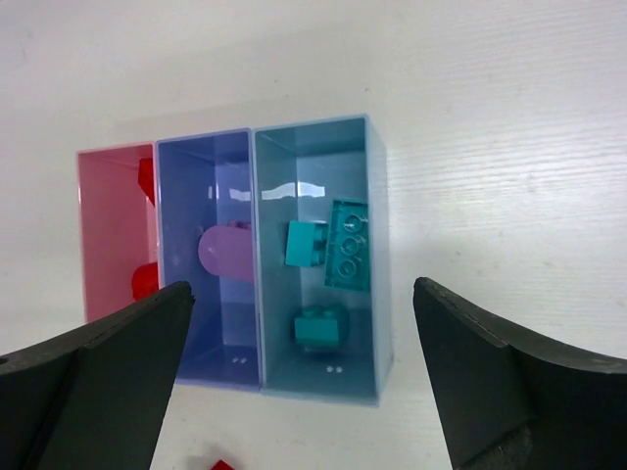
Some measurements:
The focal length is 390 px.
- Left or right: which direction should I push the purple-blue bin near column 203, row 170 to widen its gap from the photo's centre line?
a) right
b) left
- b)
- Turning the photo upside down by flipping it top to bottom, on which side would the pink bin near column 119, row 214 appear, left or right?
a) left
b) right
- a)
